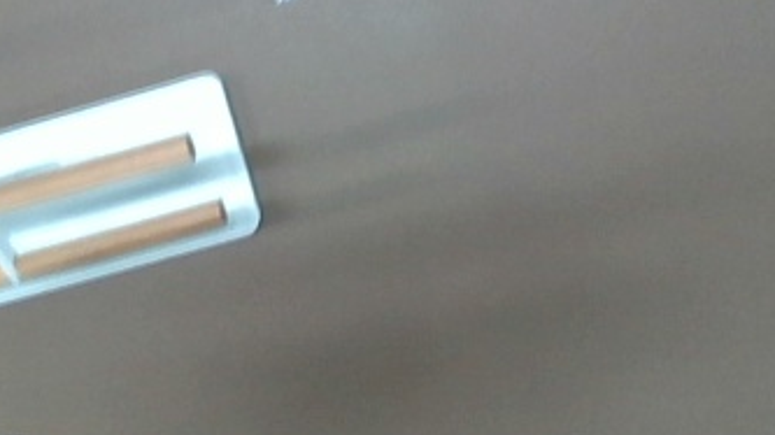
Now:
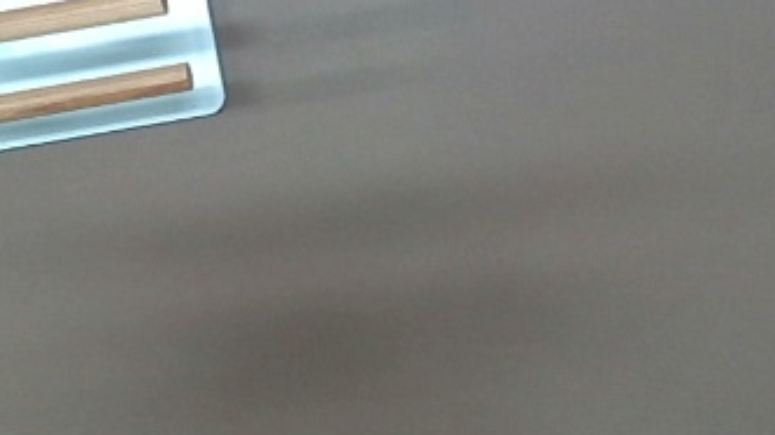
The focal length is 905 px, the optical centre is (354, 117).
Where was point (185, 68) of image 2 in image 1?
[217, 205]
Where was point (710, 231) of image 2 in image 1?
[751, 296]
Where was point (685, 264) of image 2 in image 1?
[729, 331]
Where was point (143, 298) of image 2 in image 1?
[202, 416]
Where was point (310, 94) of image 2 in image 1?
[342, 203]
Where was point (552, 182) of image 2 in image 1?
[587, 264]
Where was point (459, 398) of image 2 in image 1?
out of view
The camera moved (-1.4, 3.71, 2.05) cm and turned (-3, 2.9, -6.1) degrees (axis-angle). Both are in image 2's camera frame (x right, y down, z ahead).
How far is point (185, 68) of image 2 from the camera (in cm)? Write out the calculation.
Same point in image 1: (217, 205)
Lens distortion: small
Without the rotation = (217, 205) rotated by (3, -2.9, 6.1) degrees = (164, 140)
Shift in y = 140 − 68 = 72 px
Pixels from centre = 140 − 117 = 23 px
Depth = (focal length × move down − pixels from centre × move ahead) ÷ shift = (905 × 3.71 − 23 × 2.05) ÷ 72 = (3357.55 − 47.15) ÷ 72 = 3310.4 ÷ 72 = 46.0 cm
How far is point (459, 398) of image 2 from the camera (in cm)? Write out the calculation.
Same point in image 1: out of view, so can't triangulate
Depth by eye ≈ 58.6 cm
